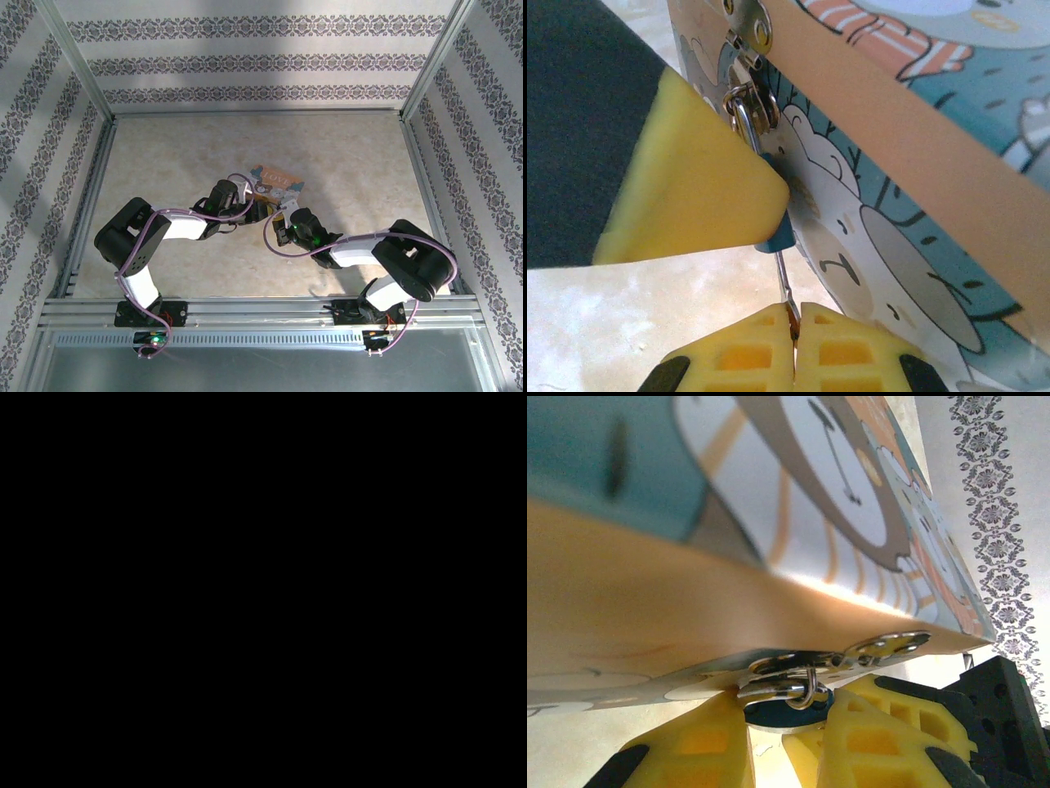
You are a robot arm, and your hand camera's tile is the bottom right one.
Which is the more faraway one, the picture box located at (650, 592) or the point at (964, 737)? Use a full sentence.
Between the picture box located at (650, 592) and the point at (964, 737), the greater distance from the camera belongs to the point at (964, 737).

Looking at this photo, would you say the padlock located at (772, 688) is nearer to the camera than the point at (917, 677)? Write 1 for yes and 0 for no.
1

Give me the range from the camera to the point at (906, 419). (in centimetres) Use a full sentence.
The point at (906, 419) sits 44.7 cm from the camera.

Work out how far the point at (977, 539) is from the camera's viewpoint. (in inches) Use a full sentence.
In this image, the depth of the point at (977, 539) is roughly 21.8 in.

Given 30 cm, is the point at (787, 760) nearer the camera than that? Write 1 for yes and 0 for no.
1

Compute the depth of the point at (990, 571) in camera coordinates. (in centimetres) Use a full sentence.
The point at (990, 571) has a depth from the camera of 55.7 cm.

